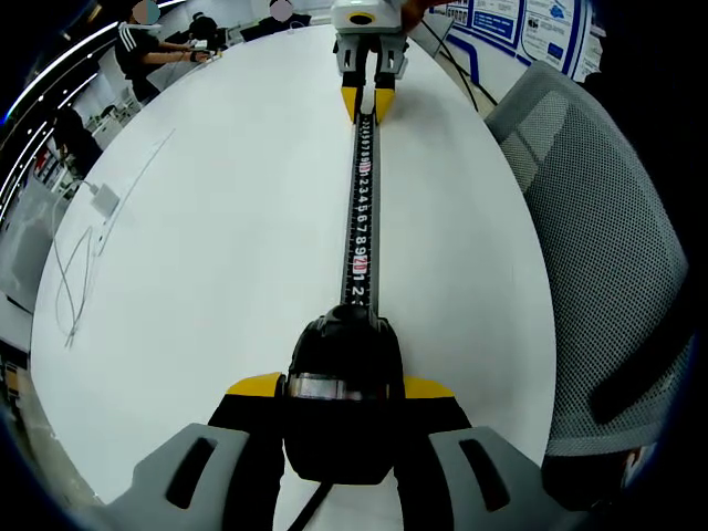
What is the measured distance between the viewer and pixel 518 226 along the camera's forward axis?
191 mm

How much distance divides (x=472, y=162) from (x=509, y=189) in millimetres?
54

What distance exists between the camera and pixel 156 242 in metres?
0.208

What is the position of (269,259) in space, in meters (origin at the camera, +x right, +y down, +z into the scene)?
(-0.067, -0.008, 0.189)

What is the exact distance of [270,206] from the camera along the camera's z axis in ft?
0.696

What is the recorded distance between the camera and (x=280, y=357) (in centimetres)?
15.7

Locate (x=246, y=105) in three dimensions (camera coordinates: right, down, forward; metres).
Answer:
(-0.189, -0.299, 0.323)

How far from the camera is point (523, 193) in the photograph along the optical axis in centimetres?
23.1

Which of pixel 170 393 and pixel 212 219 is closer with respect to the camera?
pixel 170 393

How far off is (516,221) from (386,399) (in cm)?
22.0

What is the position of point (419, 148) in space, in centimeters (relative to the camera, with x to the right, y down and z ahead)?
(8.1, -13.8, 23.6)

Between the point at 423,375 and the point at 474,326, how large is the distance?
0.055m

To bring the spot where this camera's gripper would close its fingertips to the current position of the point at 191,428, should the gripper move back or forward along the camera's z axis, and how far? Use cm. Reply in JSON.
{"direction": "back", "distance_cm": 6.5}

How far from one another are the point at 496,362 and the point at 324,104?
1.264ft

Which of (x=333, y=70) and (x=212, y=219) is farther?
(x=333, y=70)

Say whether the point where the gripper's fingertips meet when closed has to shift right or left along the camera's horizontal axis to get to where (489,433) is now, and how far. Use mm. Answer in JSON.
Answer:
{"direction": "right", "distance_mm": 43}

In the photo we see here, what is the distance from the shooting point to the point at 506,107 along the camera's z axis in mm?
220

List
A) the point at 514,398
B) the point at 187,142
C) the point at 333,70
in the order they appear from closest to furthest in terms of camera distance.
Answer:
the point at 514,398
the point at 187,142
the point at 333,70

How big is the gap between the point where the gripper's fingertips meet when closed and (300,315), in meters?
0.071

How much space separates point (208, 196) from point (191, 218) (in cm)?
3.3

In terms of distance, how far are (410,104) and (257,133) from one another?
0.231 metres

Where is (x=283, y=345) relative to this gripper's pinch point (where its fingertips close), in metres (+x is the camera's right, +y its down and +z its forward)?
(-0.051, -0.002, 0.045)

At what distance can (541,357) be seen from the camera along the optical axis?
0.467 ft

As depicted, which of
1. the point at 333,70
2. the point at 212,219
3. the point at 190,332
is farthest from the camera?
the point at 333,70

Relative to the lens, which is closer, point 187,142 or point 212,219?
point 212,219

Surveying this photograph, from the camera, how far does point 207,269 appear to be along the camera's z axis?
0.189 m

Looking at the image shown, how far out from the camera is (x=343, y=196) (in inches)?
8.32
